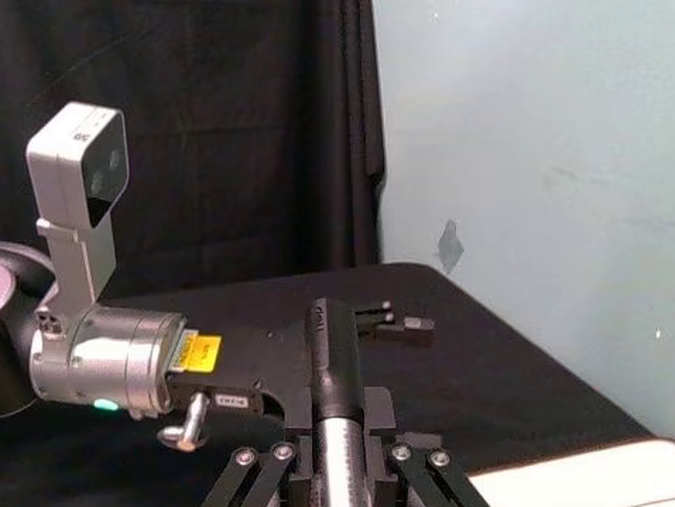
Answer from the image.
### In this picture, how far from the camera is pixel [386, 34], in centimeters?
90.7 cm

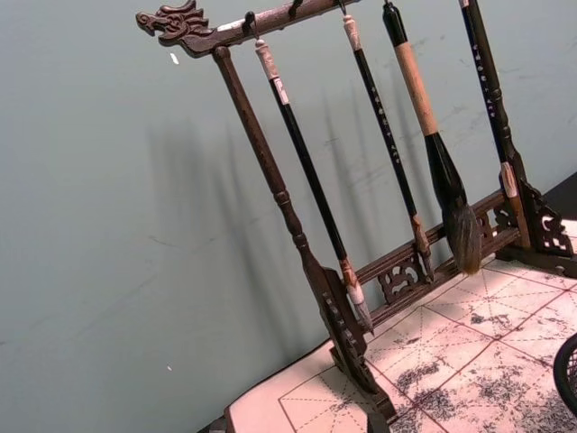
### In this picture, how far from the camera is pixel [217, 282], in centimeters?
38.7 cm

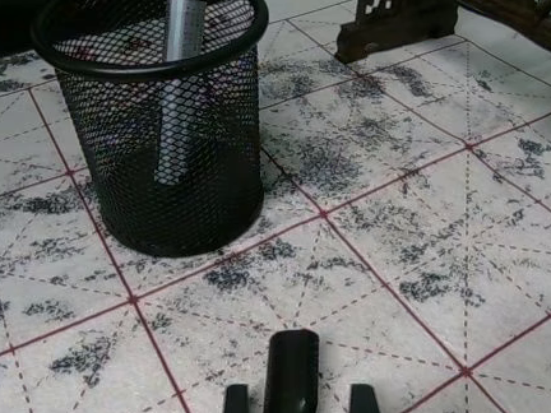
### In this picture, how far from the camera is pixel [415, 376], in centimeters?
19.3 cm

